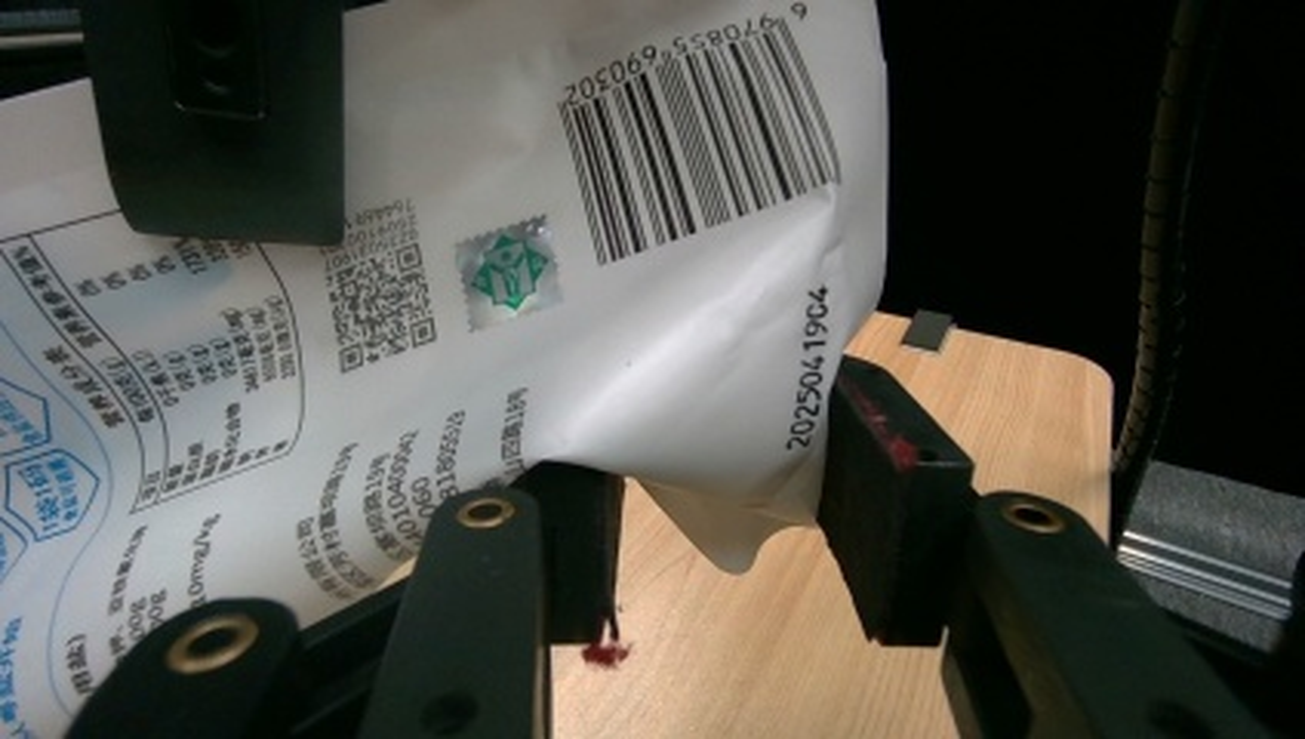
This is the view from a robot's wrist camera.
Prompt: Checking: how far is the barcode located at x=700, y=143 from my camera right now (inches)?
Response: Depth: 3.0 inches.

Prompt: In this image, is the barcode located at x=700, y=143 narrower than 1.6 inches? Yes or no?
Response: yes

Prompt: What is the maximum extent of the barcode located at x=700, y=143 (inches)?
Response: 1.1 inches end to end.

